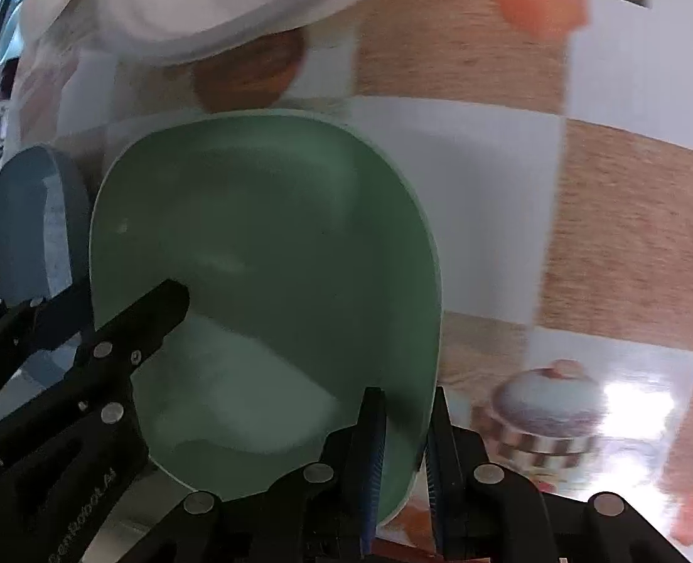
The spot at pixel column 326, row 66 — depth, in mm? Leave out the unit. 118
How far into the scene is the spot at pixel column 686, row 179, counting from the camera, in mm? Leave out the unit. 84
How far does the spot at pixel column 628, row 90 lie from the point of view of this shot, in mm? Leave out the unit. 85
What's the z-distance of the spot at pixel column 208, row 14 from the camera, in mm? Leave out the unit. 120
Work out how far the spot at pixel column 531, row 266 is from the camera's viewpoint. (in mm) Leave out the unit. 110
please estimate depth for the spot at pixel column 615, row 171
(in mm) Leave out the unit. 94
